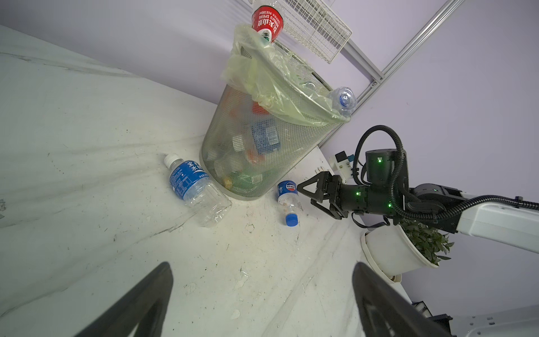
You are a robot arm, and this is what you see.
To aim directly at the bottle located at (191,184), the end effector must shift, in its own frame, down.
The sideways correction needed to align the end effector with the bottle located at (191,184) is 131 mm to the left.
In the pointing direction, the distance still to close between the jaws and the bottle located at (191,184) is 241 mm.
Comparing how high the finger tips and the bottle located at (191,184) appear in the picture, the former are lower.
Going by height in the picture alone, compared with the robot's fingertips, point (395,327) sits lower.
